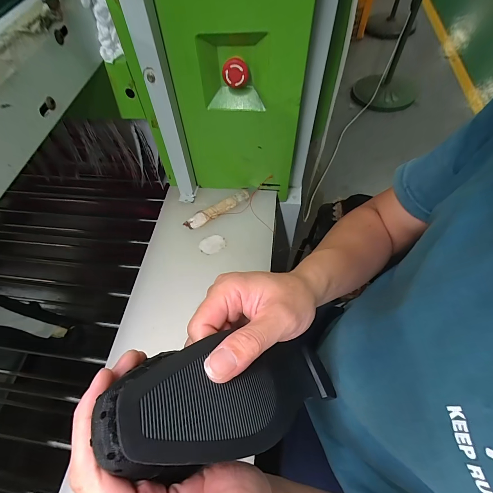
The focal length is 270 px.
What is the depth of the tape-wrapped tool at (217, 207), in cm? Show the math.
Edge pixels: (185, 226), (249, 193)
Real size across the view: about 14.7 cm
Size in the image = sqrt((249 - 185)^2 + (226 - 193)^2) = 72 px
Depth = focal length * real size / size in the image = 270 * 14.7 / 72 = 55.1 cm
